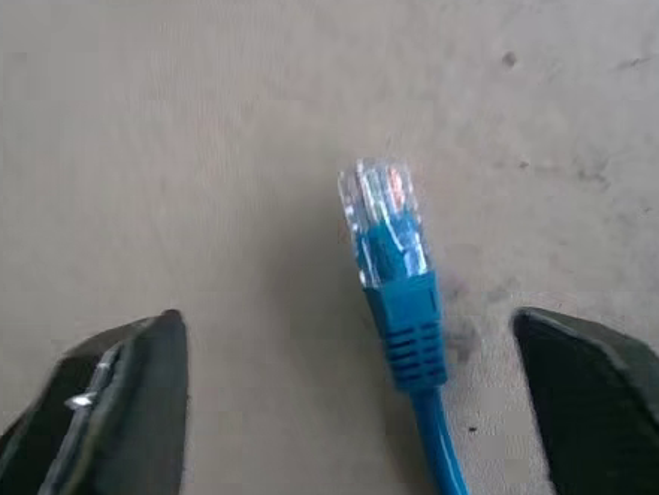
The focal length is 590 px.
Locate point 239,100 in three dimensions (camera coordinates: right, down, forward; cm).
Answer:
(-1.9, -3.0, 12.2)

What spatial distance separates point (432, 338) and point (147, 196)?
0.064 metres

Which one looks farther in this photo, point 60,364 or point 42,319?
point 42,319

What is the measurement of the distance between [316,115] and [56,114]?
0.056 meters

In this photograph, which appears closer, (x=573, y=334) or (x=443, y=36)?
(x=573, y=334)

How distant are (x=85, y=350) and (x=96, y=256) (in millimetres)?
49

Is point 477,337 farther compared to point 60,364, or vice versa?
point 477,337

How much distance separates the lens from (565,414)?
0.282ft

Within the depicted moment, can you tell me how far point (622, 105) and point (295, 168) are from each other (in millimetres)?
63

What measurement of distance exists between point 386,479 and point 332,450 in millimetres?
11

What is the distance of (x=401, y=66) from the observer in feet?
0.395

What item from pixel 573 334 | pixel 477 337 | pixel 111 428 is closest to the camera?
pixel 111 428

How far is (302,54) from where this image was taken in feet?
0.400

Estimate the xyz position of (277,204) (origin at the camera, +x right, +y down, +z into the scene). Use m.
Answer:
(-0.011, -0.009, 0.118)

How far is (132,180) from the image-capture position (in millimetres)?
121

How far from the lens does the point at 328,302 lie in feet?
0.378

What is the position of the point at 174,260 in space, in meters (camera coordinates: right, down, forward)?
(-0.032, 0.003, 0.118)

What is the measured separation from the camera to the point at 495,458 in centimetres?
10.7

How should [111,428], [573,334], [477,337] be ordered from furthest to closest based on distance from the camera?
1. [477,337]
2. [573,334]
3. [111,428]

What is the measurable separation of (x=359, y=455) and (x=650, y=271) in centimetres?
6.3

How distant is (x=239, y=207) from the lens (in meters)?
0.119

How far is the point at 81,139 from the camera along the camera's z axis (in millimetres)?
122

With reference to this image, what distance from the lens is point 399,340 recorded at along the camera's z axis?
4.17 inches
